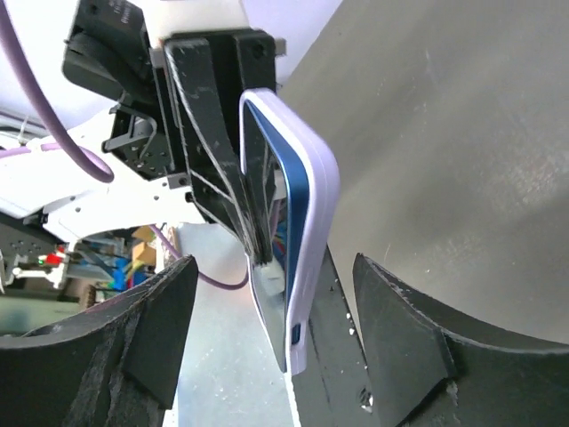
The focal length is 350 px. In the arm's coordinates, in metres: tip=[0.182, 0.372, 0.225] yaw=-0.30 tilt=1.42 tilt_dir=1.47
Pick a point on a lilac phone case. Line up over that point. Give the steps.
Lilac phone case: at (311, 149)
Spot straight below the gripper: (488, 316)
Gap right in the image ~ 0.047 m, after correcting for the viewing angle (in raw pixels, the point is left of the landing spot)
Gap up in the image ~ 0.022 m
Image right, in the arm's axes = (cos(yaw), sin(yaw)) = (cos(-0.30), sin(-0.30)) = (0.955, -0.296)
Image up, in the arm's axes = (-sin(yaw), cos(yaw)) = (0.296, 0.955)
Move = gap right * image right + gap up * image up = 0.047 * (0.955, -0.296) + 0.022 * (0.296, 0.955) = (0.051, 0.007) m
Target = tip + move = (0.182, 0.372) + (0.051, 0.007) = (0.233, 0.379) m
Length of the move = sqrt(0.051**2 + 0.007**2) = 0.051 m
Lined up already (within 0.02 m)? 0.051 >= 0.02, so no
